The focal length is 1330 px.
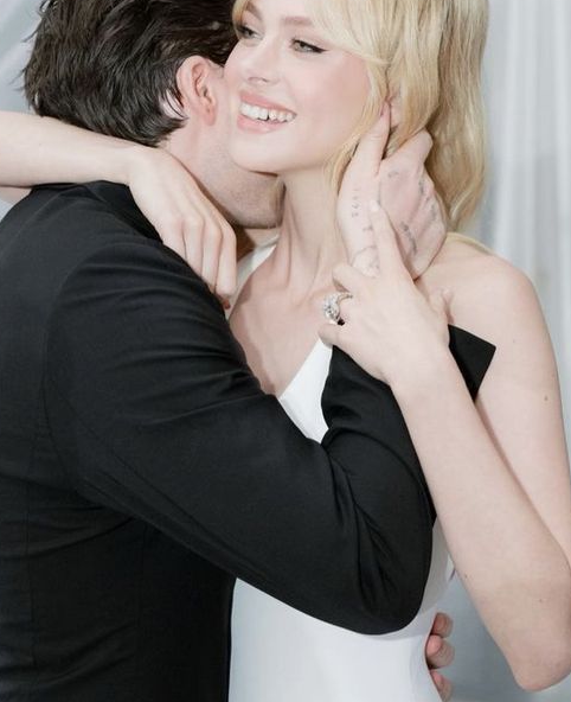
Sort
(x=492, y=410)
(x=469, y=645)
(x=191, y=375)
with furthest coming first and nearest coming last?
1. (x=469, y=645)
2. (x=492, y=410)
3. (x=191, y=375)

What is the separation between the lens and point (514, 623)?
3.79 ft

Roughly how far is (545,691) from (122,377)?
1.72 m

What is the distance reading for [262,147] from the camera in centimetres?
137

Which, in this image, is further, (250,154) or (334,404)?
(250,154)

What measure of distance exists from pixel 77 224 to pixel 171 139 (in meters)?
0.33

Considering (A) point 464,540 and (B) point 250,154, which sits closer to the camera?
(A) point 464,540

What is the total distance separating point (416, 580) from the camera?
3.44ft

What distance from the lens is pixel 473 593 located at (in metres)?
1.14

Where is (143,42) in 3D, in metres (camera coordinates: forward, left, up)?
(1.39, 0.15, 0.33)

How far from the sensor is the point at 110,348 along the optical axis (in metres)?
1.03

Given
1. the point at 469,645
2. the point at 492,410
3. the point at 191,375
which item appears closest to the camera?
the point at 191,375

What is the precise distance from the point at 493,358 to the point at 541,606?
0.78 ft

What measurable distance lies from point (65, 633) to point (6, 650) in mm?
55

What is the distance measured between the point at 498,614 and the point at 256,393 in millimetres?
301

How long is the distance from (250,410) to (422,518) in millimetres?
168

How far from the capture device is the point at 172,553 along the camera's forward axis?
1160 mm

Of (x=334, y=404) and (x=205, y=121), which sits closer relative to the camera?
(x=334, y=404)

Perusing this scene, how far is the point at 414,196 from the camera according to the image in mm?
1275

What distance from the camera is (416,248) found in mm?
1266

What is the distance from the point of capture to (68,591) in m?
1.12

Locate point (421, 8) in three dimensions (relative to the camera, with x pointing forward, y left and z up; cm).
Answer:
(137, -14, 35)

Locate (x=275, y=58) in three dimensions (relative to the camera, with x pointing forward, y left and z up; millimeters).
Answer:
(1370, 10, 301)
